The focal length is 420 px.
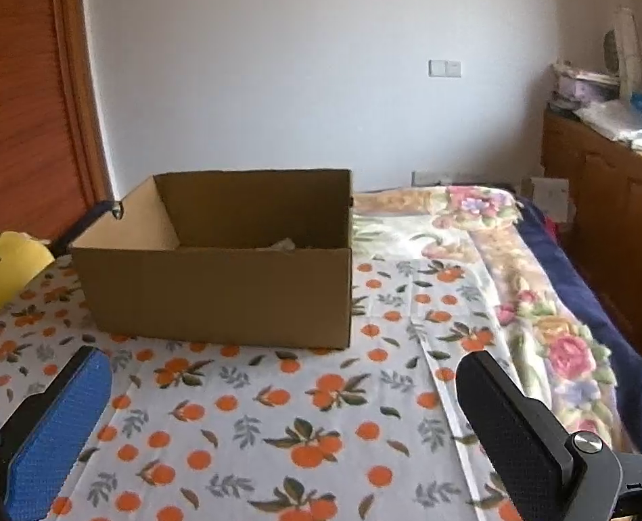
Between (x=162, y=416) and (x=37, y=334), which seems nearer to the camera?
(x=162, y=416)

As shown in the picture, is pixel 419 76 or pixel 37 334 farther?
pixel 419 76

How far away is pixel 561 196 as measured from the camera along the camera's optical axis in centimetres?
179.5

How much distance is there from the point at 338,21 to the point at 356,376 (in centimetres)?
192.5

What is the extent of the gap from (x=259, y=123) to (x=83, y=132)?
3.530 ft

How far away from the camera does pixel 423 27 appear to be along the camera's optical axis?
1811mm

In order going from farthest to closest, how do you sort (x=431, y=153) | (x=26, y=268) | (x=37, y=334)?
(x=431, y=153), (x=26, y=268), (x=37, y=334)

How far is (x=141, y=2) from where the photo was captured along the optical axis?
1.783 metres

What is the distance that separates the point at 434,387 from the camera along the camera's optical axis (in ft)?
1.253

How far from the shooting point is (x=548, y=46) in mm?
1778

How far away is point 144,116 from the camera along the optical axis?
2114 mm

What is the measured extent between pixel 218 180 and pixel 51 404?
54.0cm

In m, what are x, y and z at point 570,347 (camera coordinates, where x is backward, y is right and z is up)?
(-0.743, 0.521, -0.188)

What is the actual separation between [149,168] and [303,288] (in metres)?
2.197

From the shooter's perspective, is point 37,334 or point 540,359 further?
point 540,359

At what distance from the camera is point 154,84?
79.43 inches

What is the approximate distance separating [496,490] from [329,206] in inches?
16.95

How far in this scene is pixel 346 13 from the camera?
5.915 ft

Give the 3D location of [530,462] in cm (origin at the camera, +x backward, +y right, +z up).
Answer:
(-7.3, 4.5, -4.4)

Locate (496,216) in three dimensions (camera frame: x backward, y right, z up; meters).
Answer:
(-1.285, 0.580, 0.136)

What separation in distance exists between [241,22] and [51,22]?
1.113 meters

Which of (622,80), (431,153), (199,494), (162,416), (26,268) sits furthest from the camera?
(431,153)

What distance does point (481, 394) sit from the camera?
0.098 m
